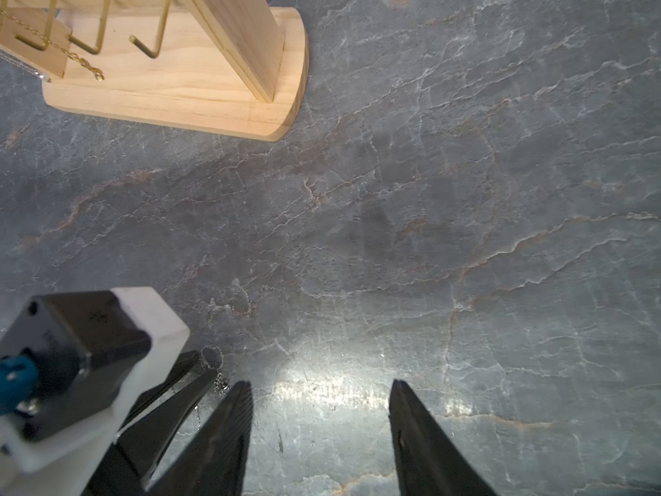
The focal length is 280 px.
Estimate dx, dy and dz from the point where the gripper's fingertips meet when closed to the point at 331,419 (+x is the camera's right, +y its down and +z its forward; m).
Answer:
(0.004, 0.061, 0.097)

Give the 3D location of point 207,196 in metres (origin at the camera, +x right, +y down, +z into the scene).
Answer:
(-0.099, -0.039, 0.216)

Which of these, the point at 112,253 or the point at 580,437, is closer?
the point at 580,437

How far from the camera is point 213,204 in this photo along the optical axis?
0.706ft

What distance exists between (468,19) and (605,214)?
14.1 cm

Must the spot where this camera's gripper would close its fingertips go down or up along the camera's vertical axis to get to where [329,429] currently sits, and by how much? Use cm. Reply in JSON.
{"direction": "down", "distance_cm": 6.7}

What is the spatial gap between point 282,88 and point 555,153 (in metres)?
0.179

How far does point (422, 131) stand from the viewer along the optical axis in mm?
187

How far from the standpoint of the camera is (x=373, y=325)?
0.623 ft

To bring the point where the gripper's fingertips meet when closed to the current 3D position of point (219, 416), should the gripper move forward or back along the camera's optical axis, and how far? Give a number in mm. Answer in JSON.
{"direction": "back", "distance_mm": 21}

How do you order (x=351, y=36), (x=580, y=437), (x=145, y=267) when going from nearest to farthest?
(x=580, y=437) < (x=351, y=36) < (x=145, y=267)

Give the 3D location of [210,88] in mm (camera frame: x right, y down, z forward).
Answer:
(-92, -113, 205)

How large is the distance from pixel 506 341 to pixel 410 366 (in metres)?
0.058

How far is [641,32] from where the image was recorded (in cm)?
16.7

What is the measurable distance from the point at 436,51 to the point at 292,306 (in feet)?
0.624

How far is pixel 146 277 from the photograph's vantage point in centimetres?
22.5

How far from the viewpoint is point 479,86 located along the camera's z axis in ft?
0.596

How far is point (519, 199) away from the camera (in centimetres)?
17.6

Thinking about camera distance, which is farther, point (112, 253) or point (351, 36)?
point (112, 253)

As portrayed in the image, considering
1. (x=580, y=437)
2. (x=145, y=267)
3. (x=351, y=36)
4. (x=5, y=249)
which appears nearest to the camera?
(x=580, y=437)

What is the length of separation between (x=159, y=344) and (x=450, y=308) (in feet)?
0.532

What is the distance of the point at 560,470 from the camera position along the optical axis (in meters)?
0.169

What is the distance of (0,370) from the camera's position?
8.3cm

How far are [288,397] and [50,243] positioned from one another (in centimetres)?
25.8

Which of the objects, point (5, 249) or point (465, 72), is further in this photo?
point (5, 249)

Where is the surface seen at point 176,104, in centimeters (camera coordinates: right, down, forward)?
(-12.2, -10.5, 21.0)

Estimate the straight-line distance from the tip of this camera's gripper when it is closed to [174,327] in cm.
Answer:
7.1
